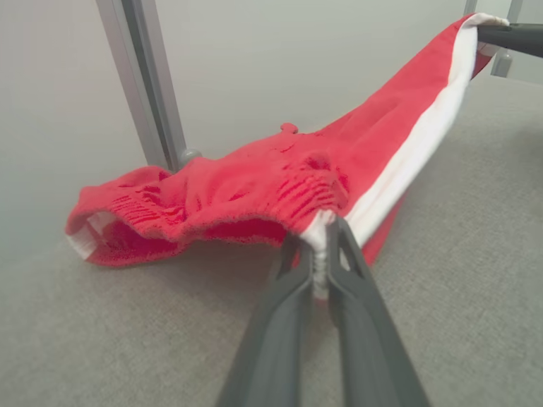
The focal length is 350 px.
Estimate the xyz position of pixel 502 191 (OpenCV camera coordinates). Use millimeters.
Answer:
(199, -10, 270)

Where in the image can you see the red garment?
[269, 193]

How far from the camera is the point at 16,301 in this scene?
8.18 inches

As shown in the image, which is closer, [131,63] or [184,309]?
[184,309]

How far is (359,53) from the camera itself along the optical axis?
31.02 inches

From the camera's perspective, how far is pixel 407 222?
0.237 meters

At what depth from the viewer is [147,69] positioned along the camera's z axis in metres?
0.487

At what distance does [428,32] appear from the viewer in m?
0.942

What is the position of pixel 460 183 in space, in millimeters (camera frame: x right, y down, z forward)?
(166, -17, 281)

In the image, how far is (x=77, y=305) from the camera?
0.654 ft

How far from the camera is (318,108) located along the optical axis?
774mm

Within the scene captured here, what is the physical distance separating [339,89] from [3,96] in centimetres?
61.1

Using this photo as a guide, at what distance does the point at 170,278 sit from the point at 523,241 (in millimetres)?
231

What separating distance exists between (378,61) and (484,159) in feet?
2.018

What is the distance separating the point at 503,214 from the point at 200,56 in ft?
1.556

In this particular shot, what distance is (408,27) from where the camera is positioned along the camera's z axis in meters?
0.867

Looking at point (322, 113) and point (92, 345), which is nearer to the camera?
point (92, 345)

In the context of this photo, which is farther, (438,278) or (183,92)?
(183,92)
